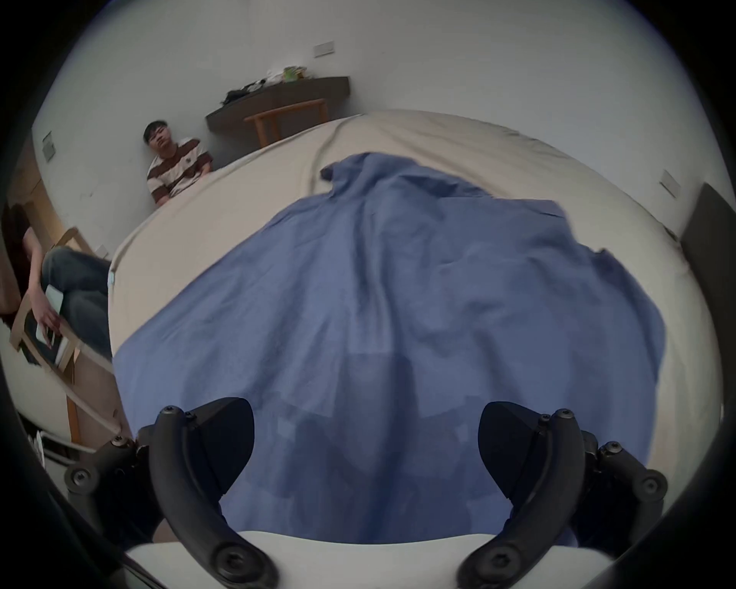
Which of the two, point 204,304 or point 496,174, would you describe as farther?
point 496,174

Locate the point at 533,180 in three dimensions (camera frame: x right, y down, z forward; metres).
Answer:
(0.340, -0.238, 0.324)

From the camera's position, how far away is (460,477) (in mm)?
83

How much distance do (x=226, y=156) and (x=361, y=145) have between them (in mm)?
1627

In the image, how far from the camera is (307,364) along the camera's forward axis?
0.132 metres

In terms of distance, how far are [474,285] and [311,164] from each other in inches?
14.60

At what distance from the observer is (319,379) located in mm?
126

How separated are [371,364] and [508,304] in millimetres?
116

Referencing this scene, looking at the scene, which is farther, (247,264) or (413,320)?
(247,264)

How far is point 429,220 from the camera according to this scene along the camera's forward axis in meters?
0.210

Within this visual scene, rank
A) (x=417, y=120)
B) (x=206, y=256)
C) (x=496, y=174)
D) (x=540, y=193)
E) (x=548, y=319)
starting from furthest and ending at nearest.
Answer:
(x=417, y=120)
(x=496, y=174)
(x=540, y=193)
(x=206, y=256)
(x=548, y=319)

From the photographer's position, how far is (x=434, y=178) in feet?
0.769

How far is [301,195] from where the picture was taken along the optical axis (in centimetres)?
28.0

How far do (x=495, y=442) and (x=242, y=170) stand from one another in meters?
0.605

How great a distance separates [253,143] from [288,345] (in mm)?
1916

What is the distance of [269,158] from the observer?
436mm

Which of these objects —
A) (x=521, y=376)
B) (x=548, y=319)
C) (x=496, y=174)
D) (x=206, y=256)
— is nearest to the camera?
(x=521, y=376)

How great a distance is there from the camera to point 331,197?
248 millimetres

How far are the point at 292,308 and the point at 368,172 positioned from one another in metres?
0.206

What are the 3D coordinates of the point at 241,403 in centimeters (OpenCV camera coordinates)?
(-5.4, 4.6, 7.6)

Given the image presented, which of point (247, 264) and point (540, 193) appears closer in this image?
point (247, 264)

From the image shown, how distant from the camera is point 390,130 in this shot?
537 mm

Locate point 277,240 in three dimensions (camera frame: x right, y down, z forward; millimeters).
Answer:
(-95, -58, 211)
